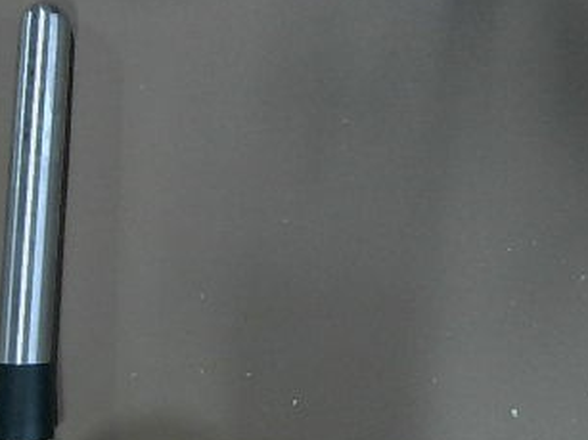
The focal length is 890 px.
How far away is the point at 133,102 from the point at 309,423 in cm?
17.4

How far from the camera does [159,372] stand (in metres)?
0.422

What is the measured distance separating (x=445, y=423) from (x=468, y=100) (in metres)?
0.146

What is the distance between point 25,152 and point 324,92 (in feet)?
0.473

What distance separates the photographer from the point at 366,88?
1.356ft

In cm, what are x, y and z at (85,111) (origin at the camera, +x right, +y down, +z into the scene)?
(-10.3, -5.4, 43.6)

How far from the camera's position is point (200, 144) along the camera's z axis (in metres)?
0.425

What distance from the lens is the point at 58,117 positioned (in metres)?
0.424

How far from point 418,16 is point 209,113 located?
0.360ft

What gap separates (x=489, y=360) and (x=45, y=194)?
218 millimetres

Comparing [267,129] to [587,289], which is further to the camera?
[267,129]

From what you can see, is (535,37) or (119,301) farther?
(119,301)

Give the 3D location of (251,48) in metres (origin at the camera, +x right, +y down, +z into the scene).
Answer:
(-0.020, -0.083, 0.424)

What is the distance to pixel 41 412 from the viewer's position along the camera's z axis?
16.18 inches

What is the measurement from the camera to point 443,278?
15.87 inches

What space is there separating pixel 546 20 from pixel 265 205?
156 mm

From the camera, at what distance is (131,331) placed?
0.426 metres

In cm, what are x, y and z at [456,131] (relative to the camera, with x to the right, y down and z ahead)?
(7.5, -4.1, 40.5)

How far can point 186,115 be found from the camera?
1.402 ft

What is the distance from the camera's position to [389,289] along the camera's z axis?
1.335 feet
